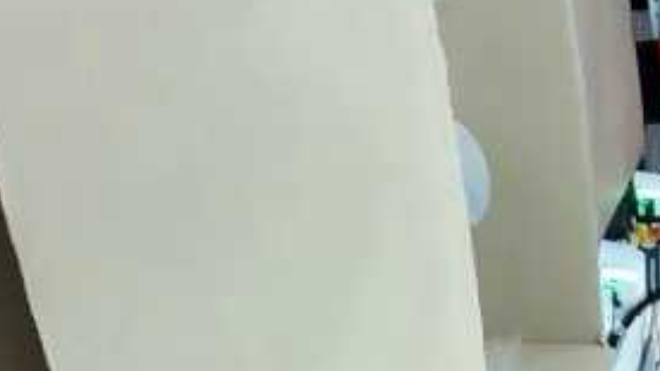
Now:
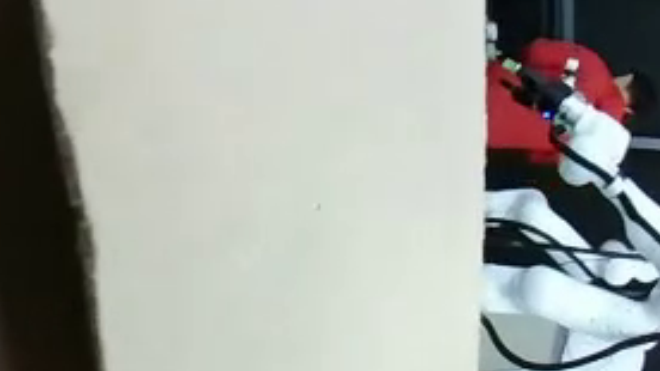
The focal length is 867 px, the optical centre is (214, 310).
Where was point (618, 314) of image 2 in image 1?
out of view
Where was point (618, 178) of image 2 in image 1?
out of view
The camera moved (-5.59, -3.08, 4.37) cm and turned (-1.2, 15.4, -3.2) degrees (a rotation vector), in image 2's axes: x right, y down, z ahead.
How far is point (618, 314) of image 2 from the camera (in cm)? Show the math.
Same point in image 1: out of view, so can't triangulate
Depth by eye ≈ 183.8 cm
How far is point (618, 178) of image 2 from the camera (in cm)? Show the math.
Same point in image 1: out of view, so can't triangulate
Depth by eye ≈ 173.2 cm
